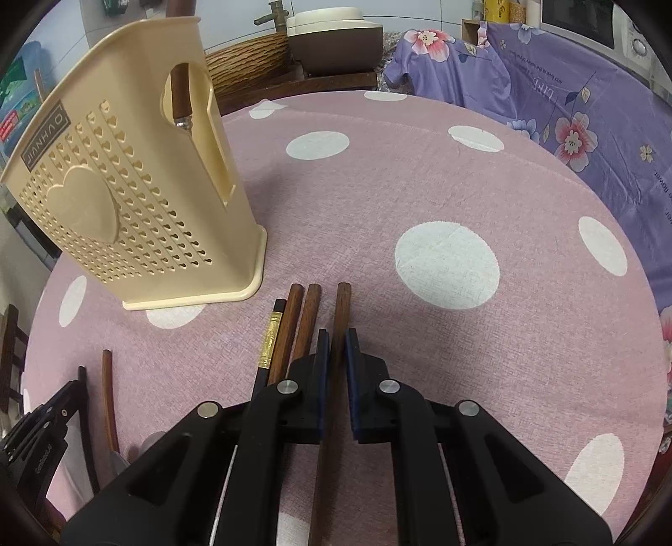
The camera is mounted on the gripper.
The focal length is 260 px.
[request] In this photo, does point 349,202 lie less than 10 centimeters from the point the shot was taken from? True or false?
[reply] False
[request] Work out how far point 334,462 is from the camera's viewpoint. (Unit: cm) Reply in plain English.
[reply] The scene depth at point 334,462 is 9.5 centimeters.
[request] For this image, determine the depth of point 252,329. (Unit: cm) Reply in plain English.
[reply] Point 252,329 lies at roughly 14.1 centimeters from the camera.
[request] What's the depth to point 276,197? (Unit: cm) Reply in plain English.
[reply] The distance between the lens and point 276,197 is 20.9 centimeters.
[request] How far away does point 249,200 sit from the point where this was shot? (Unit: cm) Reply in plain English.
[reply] Point 249,200 has a depth from the camera of 21.3 centimeters.
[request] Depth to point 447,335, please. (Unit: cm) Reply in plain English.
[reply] Point 447,335 lies at roughly 12.5 centimeters from the camera.
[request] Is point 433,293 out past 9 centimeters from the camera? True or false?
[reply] True
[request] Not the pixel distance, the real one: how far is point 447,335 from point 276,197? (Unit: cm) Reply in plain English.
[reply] The actual distance between point 447,335 and point 276,197 is close to 16.9 centimeters.
